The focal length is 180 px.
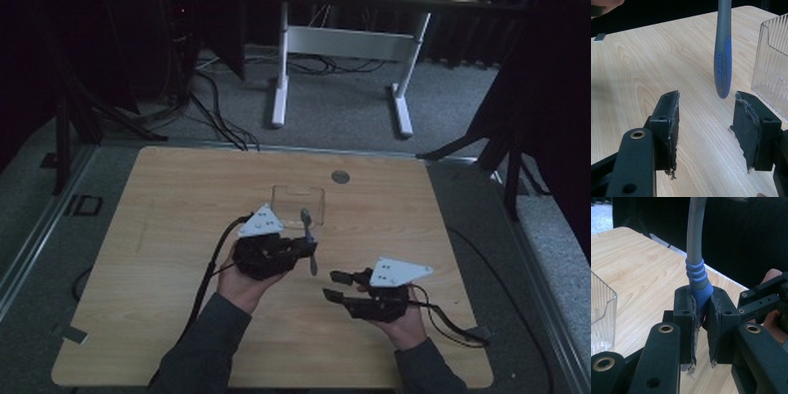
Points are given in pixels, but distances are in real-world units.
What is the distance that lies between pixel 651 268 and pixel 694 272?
0.375 meters

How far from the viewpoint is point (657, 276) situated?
0.430 metres

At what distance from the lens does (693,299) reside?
96 mm

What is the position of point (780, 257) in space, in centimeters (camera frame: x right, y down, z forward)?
(55.9, -23.4, 111.0)

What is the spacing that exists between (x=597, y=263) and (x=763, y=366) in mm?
437

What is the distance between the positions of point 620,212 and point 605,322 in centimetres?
140.2

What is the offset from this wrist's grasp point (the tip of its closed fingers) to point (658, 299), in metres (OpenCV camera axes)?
(-0.070, 0.000, 0.259)

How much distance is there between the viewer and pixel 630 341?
0.284 metres

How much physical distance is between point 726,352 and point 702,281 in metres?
0.036

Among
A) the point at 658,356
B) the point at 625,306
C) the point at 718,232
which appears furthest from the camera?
the point at 718,232

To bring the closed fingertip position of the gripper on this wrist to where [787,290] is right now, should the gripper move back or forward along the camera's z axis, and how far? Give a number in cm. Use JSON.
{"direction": "forward", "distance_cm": 7.5}

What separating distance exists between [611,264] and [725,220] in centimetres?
98.1

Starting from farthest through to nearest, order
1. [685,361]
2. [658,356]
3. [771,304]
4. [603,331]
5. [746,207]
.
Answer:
[746,207] > [603,331] > [771,304] > [685,361] > [658,356]

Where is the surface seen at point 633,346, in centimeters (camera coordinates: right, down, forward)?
(-8.9, 8.1, 27.8)

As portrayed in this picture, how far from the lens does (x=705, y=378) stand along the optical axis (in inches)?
10.67

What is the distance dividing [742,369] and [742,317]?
0.411 feet

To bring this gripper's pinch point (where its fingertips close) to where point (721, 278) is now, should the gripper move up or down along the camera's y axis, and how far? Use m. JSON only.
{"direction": "up", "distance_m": 0.054}

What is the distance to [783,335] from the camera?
221 mm

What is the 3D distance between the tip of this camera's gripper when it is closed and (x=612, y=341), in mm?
196

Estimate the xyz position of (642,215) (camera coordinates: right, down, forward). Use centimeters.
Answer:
(-38.3, -64.9, 142.5)

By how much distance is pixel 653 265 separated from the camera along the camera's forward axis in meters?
0.459

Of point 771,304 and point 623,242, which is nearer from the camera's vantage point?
point 771,304

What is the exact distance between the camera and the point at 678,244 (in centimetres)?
145.6

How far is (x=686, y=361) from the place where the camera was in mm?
83

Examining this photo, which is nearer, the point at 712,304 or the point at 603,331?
the point at 712,304

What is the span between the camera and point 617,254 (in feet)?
1.486

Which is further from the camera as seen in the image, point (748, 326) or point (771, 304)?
point (771, 304)
